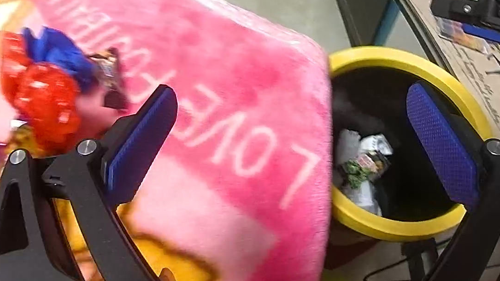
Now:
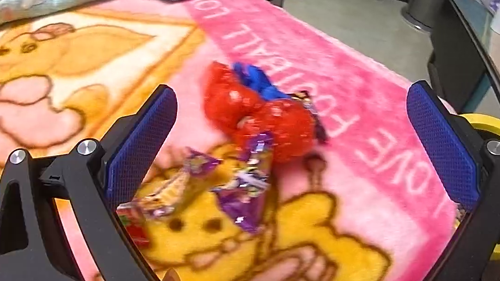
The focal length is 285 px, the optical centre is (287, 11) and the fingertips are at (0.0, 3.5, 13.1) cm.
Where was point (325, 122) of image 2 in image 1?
[130, 84]
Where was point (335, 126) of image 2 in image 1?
[143, 88]
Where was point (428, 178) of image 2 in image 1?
[270, 151]
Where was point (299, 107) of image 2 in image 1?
[54, 71]
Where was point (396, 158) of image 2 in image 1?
[219, 125]
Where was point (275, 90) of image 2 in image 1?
[66, 53]
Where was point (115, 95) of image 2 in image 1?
out of view
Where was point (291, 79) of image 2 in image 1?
[105, 35]
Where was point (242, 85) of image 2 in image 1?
[25, 54]
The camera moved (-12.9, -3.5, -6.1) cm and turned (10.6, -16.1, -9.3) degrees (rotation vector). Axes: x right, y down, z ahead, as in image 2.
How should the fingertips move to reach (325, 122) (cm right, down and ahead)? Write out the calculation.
Same point in image 1: (130, 84)
Lens distortion: too large to triangulate
Depth by eye ≈ 29.9 cm
Right of the camera ≈ 4.2 cm
Down from the camera ≈ 12.4 cm
From the fingertips = (right, down, depth) - fingertips = (4.2, 12.4, 29.9) - (0.0, 3.5, 13.1) = (4.2, 8.9, 16.8) cm
Would closing now pinch that exact spot? no
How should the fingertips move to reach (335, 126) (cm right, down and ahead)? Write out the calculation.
Same point in image 1: (143, 88)
Lens distortion: too large to triangulate
Depth by eye ≈ 29.6 cm
Right of the camera ≈ 5.3 cm
Down from the camera ≈ 12.8 cm
From the fingertips = (right, down, depth) - fingertips = (5.3, 12.8, 29.6) - (0.0, 3.5, 13.1) = (5.3, 9.3, 16.5) cm
Would closing now pinch that exact spot? no
